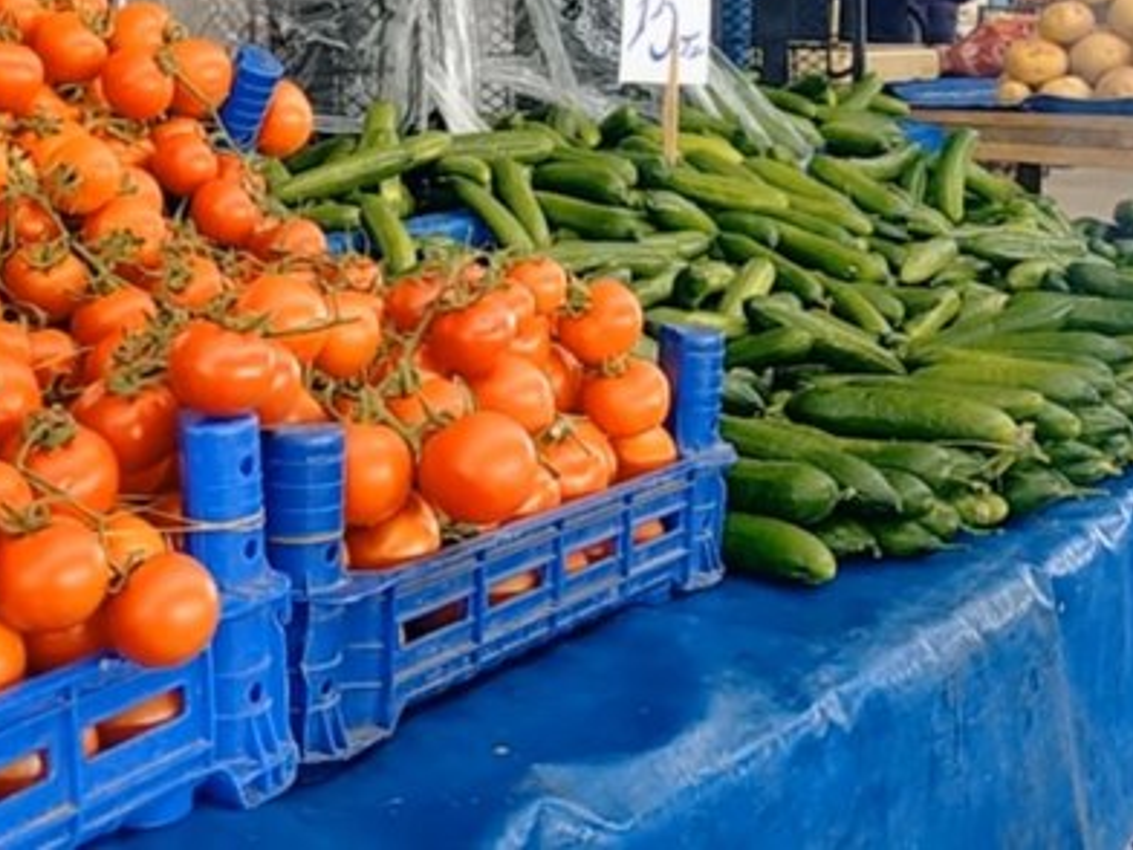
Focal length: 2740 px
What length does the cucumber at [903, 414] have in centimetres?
I'd say 18 centimeters.

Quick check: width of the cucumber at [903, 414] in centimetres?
My estimate is 4 centimeters.

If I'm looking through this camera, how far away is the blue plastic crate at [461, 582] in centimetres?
164 centimeters or so.

